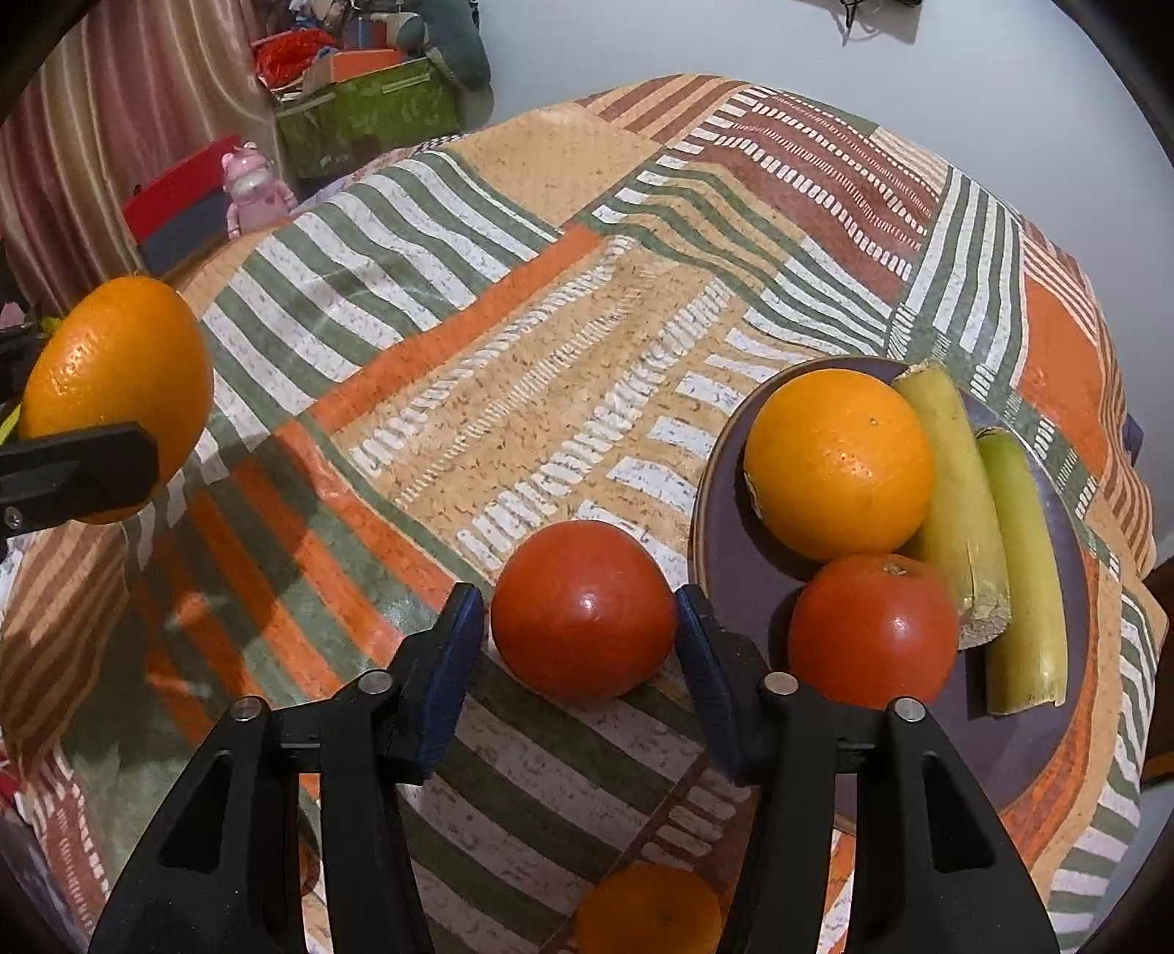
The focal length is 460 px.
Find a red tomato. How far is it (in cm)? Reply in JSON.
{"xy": [580, 610], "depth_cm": 9.7}
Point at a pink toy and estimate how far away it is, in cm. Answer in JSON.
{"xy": [263, 200], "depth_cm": 52.1}
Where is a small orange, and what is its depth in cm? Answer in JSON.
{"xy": [837, 465], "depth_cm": 10.5}
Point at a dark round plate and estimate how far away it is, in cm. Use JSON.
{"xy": [748, 574], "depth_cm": 12.7}
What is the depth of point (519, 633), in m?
0.101
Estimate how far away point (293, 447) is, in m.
0.153
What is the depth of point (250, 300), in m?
0.178
